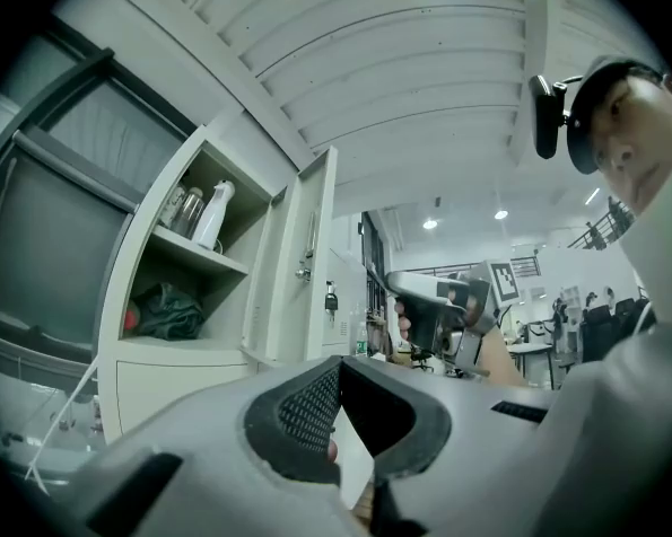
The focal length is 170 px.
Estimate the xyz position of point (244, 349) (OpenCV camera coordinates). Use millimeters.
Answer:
(-202, 177, 329)

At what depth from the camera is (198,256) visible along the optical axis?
0.339 meters

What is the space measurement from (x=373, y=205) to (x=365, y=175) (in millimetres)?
322

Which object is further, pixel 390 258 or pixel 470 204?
pixel 390 258

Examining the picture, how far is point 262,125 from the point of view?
0.949 m

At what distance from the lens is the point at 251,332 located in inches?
13.73

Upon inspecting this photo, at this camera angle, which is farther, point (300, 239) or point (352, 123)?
point (352, 123)

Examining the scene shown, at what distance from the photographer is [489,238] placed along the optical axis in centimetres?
481.4

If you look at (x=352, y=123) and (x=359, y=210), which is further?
(x=359, y=210)

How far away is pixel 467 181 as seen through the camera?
118.4cm

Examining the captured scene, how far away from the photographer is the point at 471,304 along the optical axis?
0.169m

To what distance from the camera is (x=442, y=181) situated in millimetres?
1277

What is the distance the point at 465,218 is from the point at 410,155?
183.76 inches

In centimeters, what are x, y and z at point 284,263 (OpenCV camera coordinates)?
(-9.7, -1.0, 31.2)

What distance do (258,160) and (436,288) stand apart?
1258mm

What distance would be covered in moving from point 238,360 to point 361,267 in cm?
108.0

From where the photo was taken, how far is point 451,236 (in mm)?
5331

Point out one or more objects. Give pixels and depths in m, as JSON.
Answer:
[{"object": "shelves", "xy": [193, 249], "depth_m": 0.311}]
